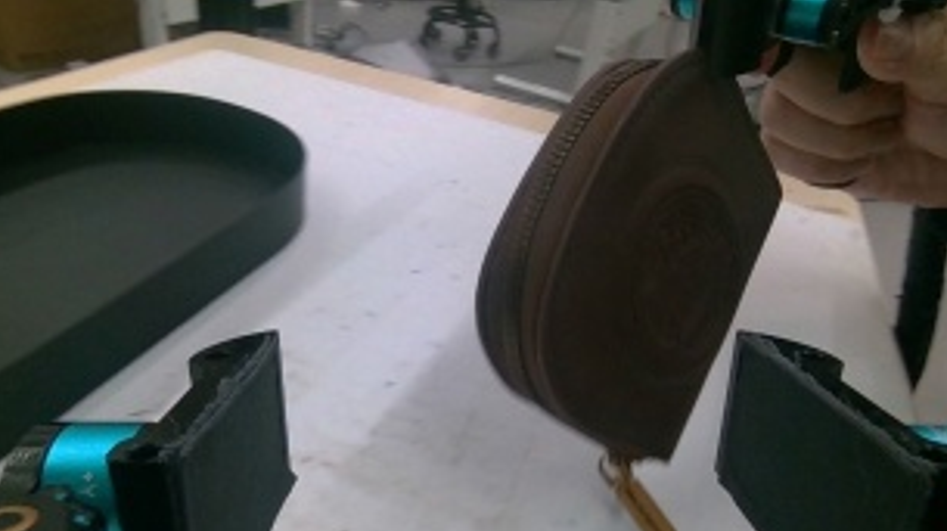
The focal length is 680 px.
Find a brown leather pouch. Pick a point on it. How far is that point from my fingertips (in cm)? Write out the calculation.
Where the fingertips would meet: at (505, 406), depth ≈ 11.2 cm
Brown leather pouch: at (638, 218), depth ≈ 16.6 cm
Forward = object depth − fingertip depth = 16.6 − 11.2 = 5.4 cm
Right of the fingertips ≈ 3.8 cm
Down from the fingertips ≈ -4.3 cm
Total distance = √(forward² + right² + down²) = √(5.4² + 3.8² + (-4.3)²) = 7.9 cm
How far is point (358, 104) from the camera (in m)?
0.490
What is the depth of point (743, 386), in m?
0.106
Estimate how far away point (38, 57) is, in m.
2.154
